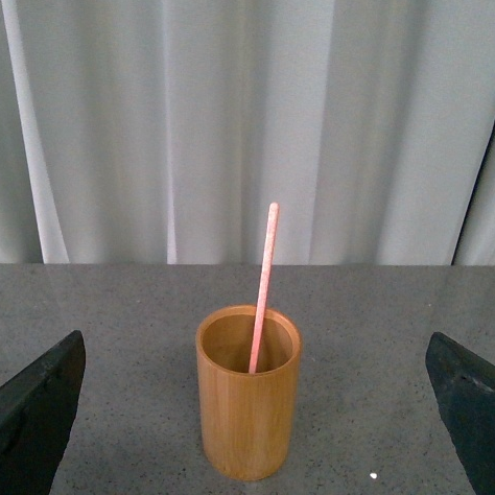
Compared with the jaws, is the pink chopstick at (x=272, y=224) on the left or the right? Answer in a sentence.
To line up with the pink chopstick at (x=272, y=224), the gripper must shift right.
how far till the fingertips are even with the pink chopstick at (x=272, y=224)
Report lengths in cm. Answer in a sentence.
Measured along the approach axis, the fingertips are short of the pink chopstick at (x=272, y=224) by 23.4 cm.
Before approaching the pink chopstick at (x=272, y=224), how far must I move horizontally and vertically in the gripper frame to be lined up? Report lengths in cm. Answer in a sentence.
To line the gripper up with the pink chopstick at (x=272, y=224) in its own frame, it should move 3.9 cm to the right and 8.4 cm down.
